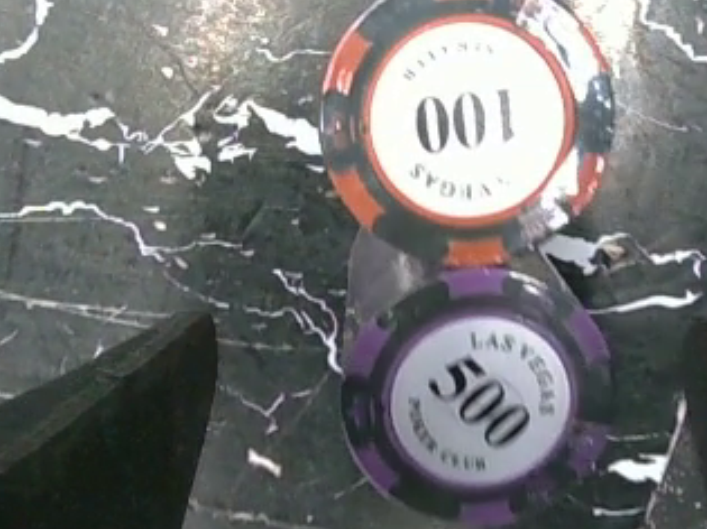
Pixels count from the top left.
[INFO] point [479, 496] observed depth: 13 centimeters
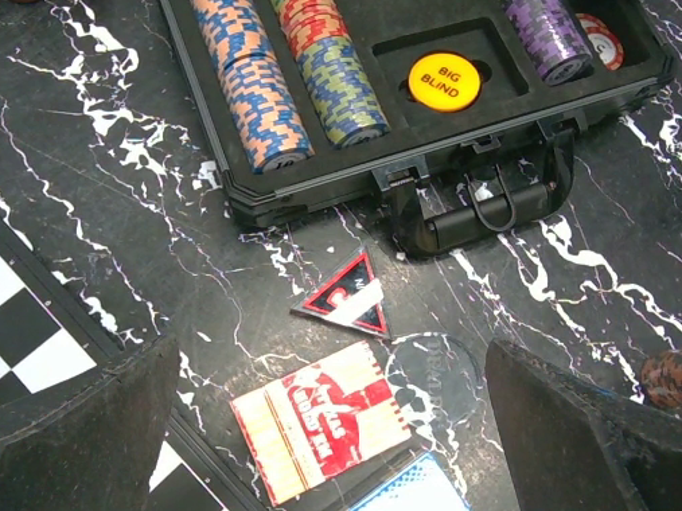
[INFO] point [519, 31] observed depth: 37 centimeters
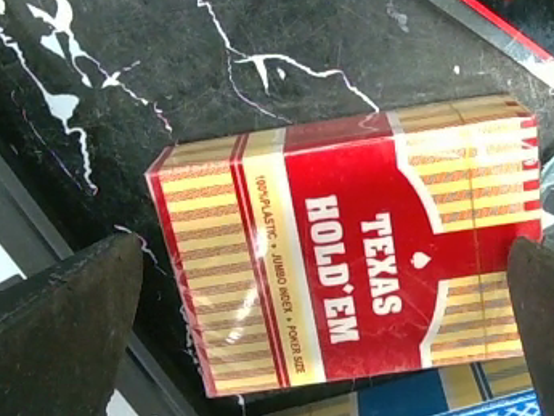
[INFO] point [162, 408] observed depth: 17 centimeters
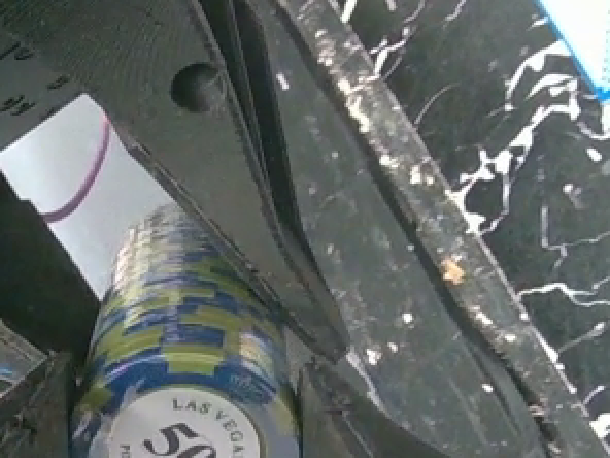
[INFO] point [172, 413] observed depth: 13 centimeters
